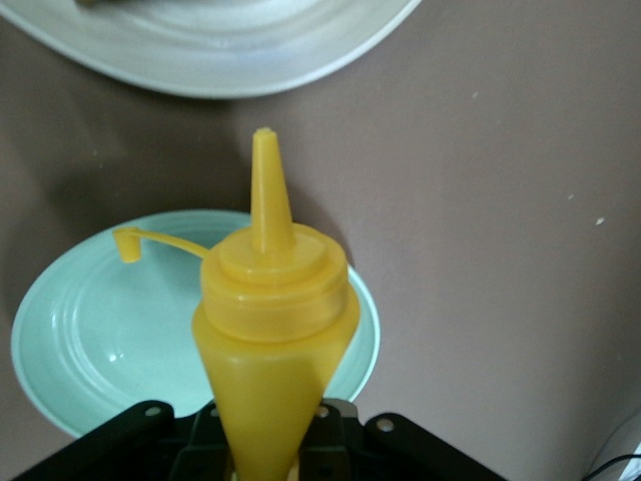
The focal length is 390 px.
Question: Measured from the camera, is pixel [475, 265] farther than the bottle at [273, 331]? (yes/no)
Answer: yes

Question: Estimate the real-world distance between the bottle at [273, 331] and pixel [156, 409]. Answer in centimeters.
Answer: About 4.7 centimeters apart.

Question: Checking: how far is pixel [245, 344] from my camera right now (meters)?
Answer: Maybe 0.094 meters.

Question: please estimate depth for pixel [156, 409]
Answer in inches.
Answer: The camera is 4.3 inches from pixel [156, 409].

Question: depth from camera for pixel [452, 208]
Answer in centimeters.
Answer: Pixel [452, 208] sits about 23.6 centimeters away.

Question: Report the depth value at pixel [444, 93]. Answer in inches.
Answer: The camera is 7.8 inches from pixel [444, 93].

